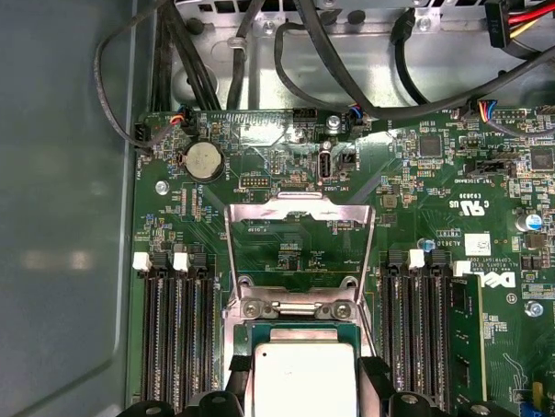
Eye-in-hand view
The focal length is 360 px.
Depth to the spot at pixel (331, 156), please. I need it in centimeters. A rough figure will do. ~20 cm
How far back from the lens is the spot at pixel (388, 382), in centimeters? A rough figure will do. ~12 cm
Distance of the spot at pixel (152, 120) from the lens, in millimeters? ~207 mm
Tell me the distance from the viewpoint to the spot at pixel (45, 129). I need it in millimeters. ~135 mm
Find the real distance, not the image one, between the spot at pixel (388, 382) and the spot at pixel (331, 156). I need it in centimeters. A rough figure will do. ~12 cm
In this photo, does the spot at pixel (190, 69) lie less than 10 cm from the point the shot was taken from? No
